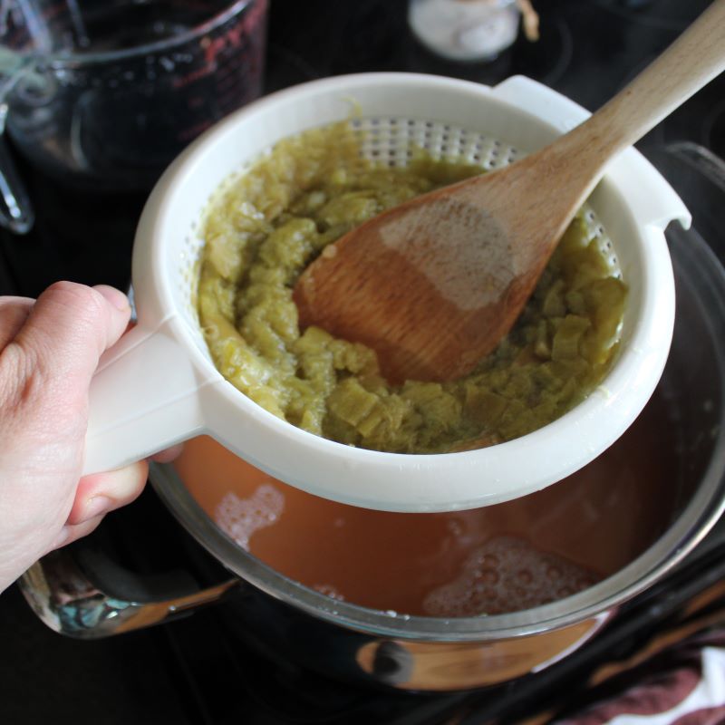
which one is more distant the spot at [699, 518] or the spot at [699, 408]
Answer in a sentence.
That would be the spot at [699, 408].
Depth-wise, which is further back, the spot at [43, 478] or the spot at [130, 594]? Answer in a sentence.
The spot at [130, 594] is deeper.
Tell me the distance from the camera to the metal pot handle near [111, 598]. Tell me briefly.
Looks like 45.1 centimetres.
